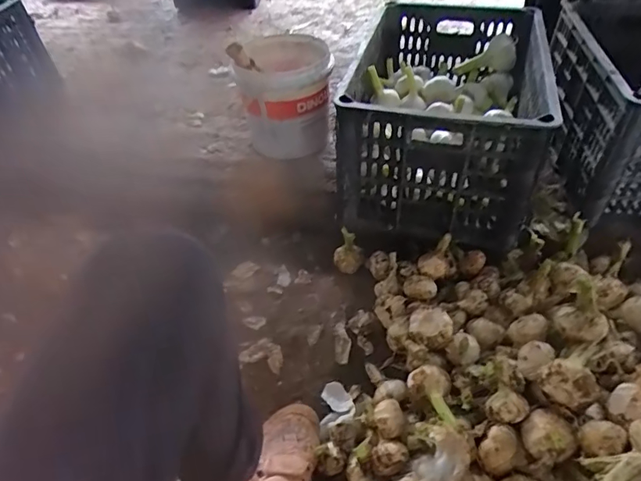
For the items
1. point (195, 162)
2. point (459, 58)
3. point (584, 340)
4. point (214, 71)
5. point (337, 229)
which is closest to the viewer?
point (584, 340)

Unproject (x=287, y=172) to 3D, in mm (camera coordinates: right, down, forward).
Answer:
(-75, -155, 1039)

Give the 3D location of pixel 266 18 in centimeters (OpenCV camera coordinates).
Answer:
(-18.2, -75.6, 156.0)

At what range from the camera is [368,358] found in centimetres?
71.9

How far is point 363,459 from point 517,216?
0.400 m

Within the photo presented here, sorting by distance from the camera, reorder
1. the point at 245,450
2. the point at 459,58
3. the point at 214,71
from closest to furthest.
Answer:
the point at 245,450
the point at 459,58
the point at 214,71

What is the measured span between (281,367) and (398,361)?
183 mm

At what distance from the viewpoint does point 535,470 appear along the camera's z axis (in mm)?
521

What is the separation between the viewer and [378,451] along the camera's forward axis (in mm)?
582

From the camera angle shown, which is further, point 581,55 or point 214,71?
point 214,71

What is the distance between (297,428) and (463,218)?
0.406 m

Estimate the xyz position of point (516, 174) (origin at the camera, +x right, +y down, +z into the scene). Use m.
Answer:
(0.271, -0.092, 0.636)

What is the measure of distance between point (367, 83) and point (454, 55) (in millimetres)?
237

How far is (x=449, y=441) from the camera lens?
53.5 centimetres

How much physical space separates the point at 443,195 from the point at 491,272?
16.0 cm

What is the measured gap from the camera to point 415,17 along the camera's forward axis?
2.927 ft

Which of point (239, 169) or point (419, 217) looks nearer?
point (419, 217)

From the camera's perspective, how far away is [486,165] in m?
0.637

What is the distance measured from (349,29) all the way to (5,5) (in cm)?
87.8

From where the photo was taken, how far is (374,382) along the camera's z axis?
690 millimetres

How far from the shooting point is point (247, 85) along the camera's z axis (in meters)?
0.951

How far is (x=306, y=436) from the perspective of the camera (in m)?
0.630

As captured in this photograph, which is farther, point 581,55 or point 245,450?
point 581,55
